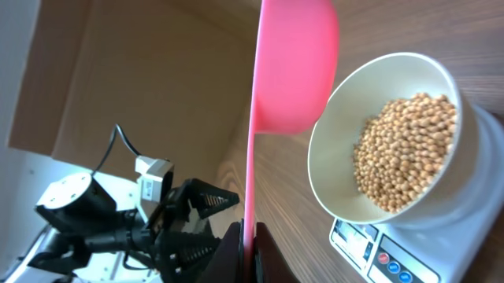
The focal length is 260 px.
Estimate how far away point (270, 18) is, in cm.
10.6
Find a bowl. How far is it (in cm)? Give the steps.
Location: (399, 75)
Endpoints: (312, 135), (477, 141)
Apparent size = √((477 − 312)² + (141 − 135)²) = 165 px
True size ≈ 16.2 cm
Depth = focal length × true size / apparent size = 260 × 16.2 / 165 = 25.5 cm
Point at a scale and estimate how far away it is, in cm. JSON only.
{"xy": [398, 255], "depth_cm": 26.1}
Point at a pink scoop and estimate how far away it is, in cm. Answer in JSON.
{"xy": [298, 36], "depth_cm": 10.6}
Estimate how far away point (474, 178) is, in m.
0.205
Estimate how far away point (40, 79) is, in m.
0.815
